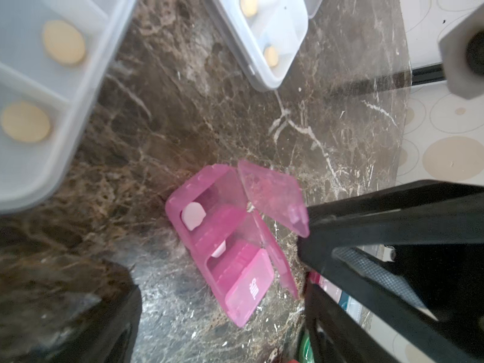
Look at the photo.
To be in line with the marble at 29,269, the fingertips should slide 2.7 in to the left.
